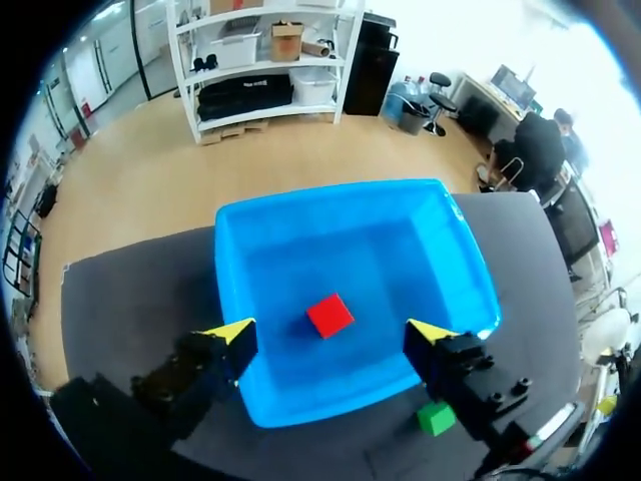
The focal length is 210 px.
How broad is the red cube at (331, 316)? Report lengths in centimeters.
~3.0 cm
